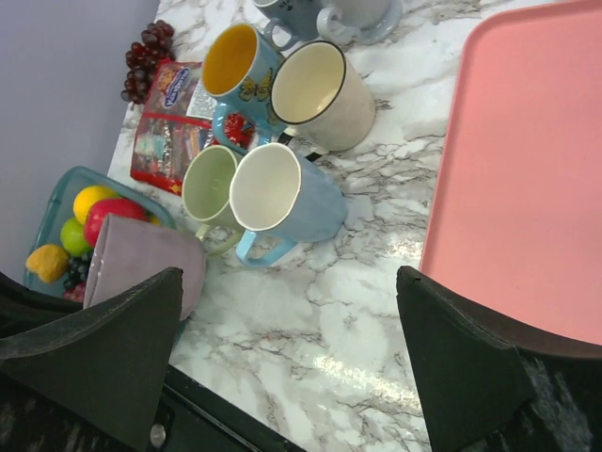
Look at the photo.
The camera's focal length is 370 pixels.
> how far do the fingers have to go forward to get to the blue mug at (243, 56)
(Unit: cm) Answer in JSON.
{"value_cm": 33.3}
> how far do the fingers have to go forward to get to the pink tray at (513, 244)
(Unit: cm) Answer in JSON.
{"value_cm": 10.9}
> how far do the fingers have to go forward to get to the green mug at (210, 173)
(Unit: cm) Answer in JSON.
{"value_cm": 26.1}
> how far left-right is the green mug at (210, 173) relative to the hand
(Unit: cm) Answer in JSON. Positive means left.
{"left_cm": 10.6}
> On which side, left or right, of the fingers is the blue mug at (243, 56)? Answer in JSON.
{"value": "left"}
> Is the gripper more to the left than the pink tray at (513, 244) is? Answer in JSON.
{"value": true}
